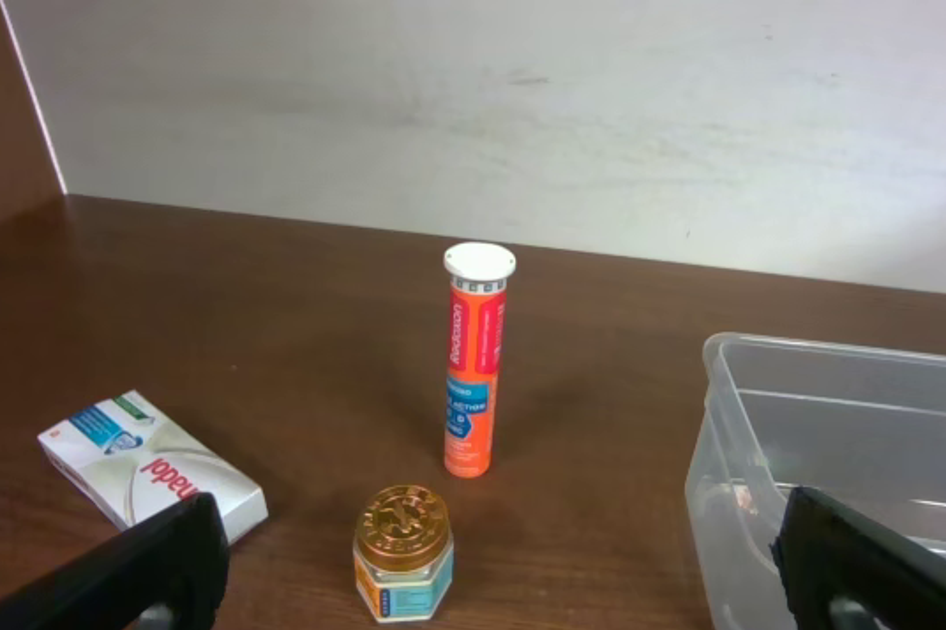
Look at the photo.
Operator: Should someone push the gold-capped jar rightward, as the camera sees it, to bring it within the gripper's reach?
Robot: Yes.
Operator: Seen from the wrist camera, if a straight sideways move brings the gripper against the gold-capped jar, which side of the gold-capped jar, left or right, gets touched?
Robot: Right.
